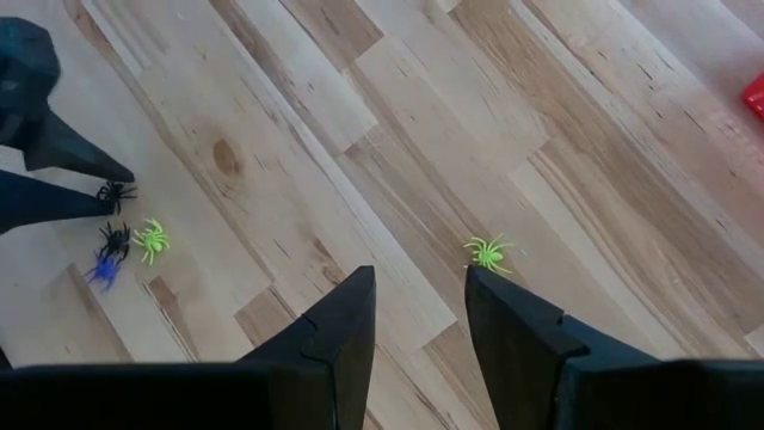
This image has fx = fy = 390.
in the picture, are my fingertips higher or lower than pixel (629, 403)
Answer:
Higher.
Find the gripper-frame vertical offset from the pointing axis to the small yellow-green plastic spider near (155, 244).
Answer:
Down by 7.2 cm.
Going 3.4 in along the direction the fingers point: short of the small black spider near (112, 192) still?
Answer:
Yes.
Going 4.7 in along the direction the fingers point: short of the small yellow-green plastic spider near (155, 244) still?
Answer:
Yes.
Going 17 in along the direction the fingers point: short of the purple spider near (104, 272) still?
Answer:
No.
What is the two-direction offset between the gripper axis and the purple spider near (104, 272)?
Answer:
Left by 24.0 cm; down by 9.7 cm.
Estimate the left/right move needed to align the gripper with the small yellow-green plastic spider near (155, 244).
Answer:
Left by 19.4 cm.
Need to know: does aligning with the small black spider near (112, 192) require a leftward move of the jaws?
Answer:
Yes.
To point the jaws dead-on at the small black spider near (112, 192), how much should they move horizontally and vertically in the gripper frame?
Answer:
Left by 23.6 cm; down by 3.7 cm.
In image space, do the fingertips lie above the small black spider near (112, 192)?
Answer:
No.
